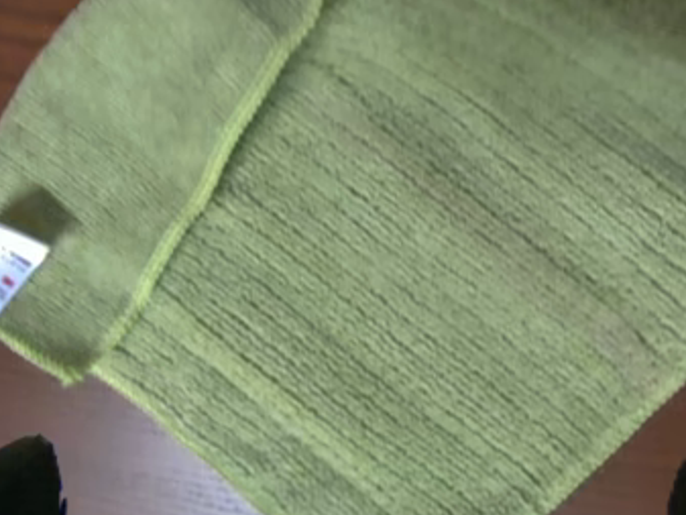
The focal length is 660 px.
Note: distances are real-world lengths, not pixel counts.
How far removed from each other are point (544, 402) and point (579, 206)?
6.5cm

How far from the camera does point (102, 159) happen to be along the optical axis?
0.225 metres

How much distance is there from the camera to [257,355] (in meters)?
0.234

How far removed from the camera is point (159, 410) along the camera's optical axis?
0.245m

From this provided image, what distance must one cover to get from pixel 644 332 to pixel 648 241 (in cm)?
2.9

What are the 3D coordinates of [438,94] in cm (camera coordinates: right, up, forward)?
(3.0, 5.2, 20.8)

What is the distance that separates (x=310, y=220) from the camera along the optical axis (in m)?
0.223

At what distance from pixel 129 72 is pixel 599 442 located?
0.197m

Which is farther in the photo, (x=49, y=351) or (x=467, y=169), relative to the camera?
(x=49, y=351)

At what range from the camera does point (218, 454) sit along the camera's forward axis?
244 mm

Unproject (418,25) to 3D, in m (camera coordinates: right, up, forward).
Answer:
(0.024, 0.073, 0.206)

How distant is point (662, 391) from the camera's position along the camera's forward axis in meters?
0.208

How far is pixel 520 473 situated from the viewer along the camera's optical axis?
22.2cm

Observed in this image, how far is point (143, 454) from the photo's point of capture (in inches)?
9.84

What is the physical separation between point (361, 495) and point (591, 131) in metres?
0.146

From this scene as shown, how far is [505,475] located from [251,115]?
0.146 metres

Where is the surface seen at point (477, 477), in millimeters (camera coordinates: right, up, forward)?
(46, -76, 226)

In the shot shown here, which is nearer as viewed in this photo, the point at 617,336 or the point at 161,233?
the point at 617,336

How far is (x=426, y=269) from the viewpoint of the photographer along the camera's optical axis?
0.715 ft

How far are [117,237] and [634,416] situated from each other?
0.601ft
